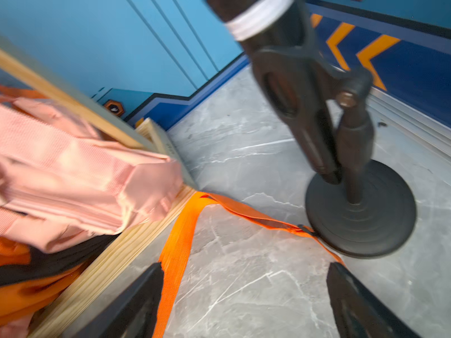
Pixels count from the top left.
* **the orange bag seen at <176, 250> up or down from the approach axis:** down
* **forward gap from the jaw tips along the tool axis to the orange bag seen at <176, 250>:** 15 centimeters
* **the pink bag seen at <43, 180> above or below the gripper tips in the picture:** above
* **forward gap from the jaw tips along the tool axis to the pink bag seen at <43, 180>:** 16 centimeters
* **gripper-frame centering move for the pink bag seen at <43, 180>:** left 28 centimeters, down 5 centimeters
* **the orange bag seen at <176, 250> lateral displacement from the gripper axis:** left 11 centimeters
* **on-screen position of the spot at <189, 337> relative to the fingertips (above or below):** below
